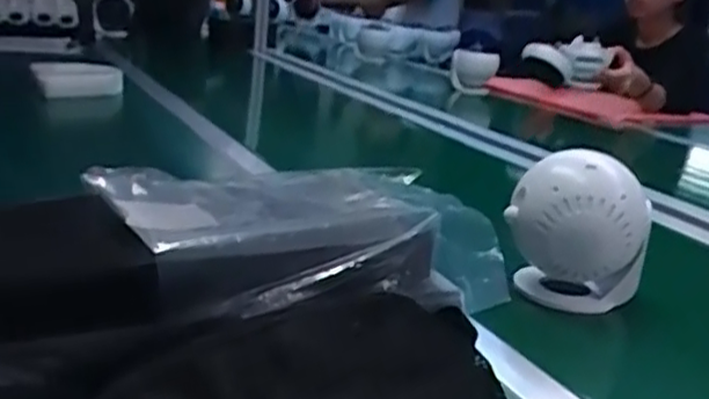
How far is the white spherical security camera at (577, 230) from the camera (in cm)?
65.3
